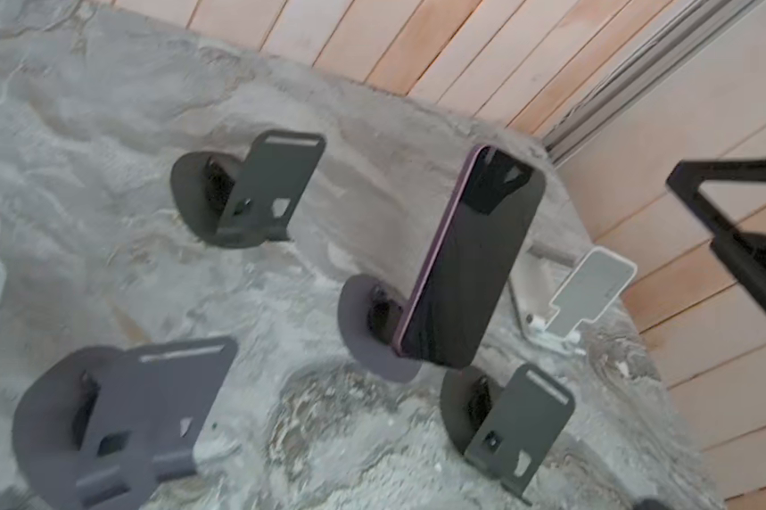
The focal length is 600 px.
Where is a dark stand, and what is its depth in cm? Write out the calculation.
Position in the image: (269, 185)
Opposite edges: (177, 208), (310, 177)
Size in pixels = √((310 − 177)² + (208 − 177)²) = 137 px
Physical size ≈ 9.9 cm
Depth = focal length × physical size ÷ size in pixels = 600 × 9.9 ÷ 137 = 43.4 cm
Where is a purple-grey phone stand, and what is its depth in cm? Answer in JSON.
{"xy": [109, 415], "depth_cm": 25.3}
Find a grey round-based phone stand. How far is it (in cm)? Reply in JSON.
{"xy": [371, 304], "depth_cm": 48.1}
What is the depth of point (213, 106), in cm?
50.8
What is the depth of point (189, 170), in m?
0.45
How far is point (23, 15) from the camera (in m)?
0.45
